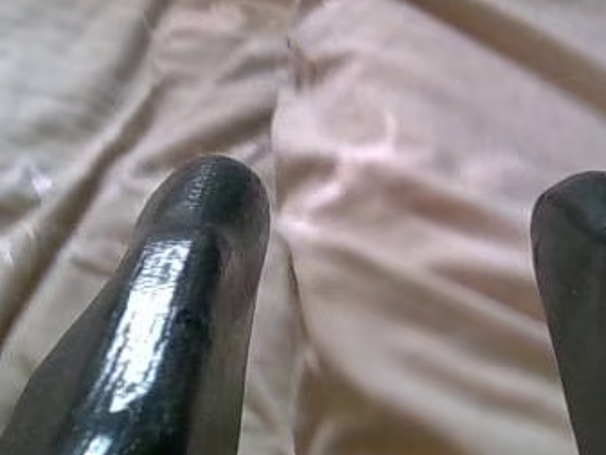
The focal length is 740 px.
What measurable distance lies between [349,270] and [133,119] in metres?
0.25

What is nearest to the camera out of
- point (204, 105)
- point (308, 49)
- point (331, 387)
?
point (331, 387)

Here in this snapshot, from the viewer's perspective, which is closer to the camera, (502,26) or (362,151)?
(362,151)

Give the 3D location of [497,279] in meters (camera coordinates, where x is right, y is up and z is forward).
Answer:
(0.072, -0.019, 0.265)

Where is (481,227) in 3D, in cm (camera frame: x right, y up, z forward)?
(7.1, 0.0, 28.4)

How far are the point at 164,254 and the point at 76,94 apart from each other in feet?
1.47

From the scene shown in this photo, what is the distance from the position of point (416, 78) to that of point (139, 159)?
189 mm

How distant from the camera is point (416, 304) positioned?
0.27 m

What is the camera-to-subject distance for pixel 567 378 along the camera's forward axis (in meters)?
0.10

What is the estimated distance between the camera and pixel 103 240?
16.36 inches

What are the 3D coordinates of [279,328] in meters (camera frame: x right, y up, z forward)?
(-0.011, -0.052, 0.379)

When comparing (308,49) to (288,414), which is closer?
(288,414)

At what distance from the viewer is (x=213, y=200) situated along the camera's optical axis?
0.09 meters

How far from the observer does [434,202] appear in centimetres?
29.5

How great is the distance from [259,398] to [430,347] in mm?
128

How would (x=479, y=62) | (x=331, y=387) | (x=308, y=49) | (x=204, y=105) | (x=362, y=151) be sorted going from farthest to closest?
(x=204, y=105)
(x=308, y=49)
(x=479, y=62)
(x=362, y=151)
(x=331, y=387)

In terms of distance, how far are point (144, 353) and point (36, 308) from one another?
1.138ft

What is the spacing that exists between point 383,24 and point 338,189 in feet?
0.44

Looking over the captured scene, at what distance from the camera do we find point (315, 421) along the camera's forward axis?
0.28 metres

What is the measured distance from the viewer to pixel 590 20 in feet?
1.27

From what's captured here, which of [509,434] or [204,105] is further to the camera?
[204,105]

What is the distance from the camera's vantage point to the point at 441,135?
32.7cm

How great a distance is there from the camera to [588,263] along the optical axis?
0.08m
